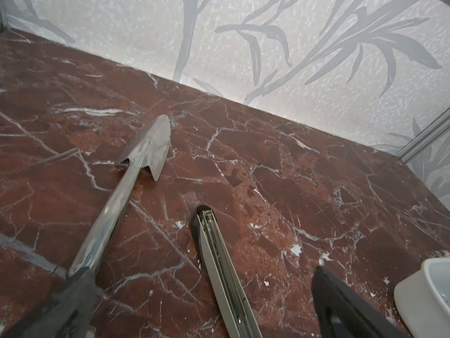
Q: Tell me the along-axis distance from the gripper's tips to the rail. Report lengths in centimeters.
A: 9.0 centimeters
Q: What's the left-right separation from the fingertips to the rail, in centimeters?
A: Right 2.4 centimeters
